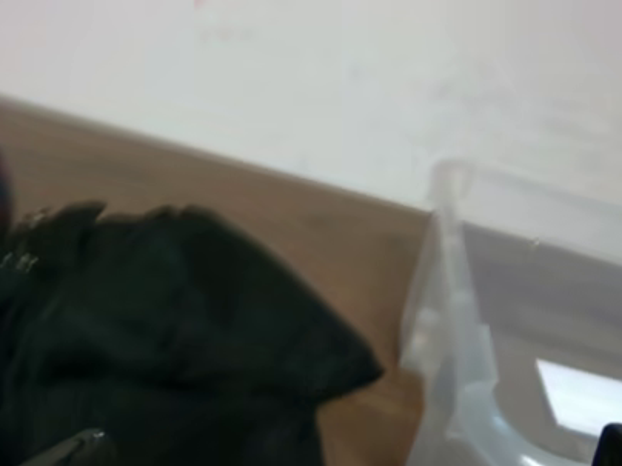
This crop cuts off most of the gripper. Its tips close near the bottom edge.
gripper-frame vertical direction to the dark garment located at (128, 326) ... Down.
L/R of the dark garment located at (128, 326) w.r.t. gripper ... Left.
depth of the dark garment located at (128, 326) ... 236 millimeters.
